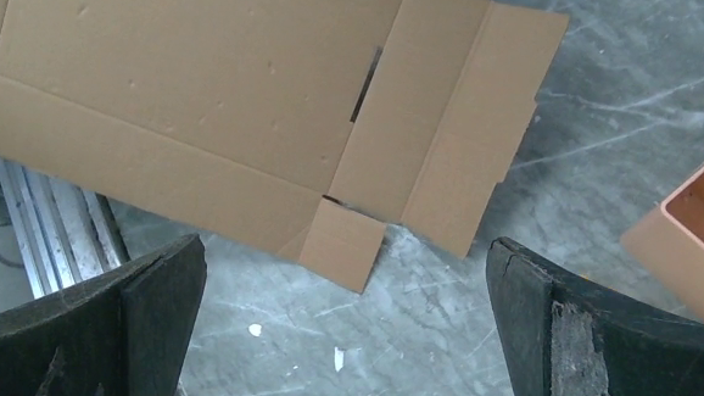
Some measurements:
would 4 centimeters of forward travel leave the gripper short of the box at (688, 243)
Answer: yep
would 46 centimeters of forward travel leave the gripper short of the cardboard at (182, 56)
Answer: nope
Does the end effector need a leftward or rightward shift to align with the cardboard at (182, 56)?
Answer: left
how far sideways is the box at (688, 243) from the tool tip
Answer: 17.2 centimeters to the right
